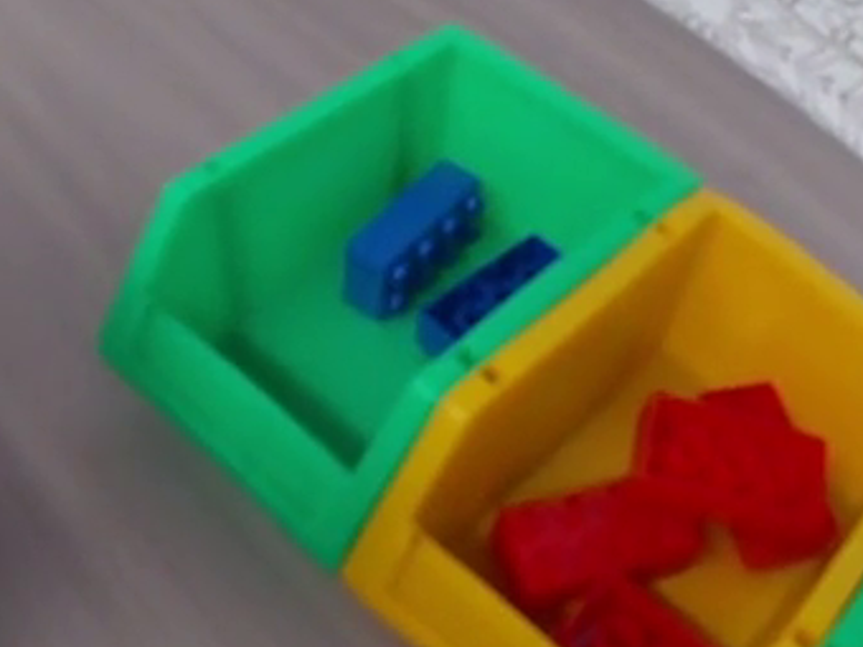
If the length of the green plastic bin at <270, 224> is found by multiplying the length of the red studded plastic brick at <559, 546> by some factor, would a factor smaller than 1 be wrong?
yes
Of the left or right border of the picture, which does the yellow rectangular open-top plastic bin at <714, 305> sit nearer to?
right
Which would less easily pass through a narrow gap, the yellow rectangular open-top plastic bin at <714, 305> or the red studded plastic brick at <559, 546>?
the yellow rectangular open-top plastic bin
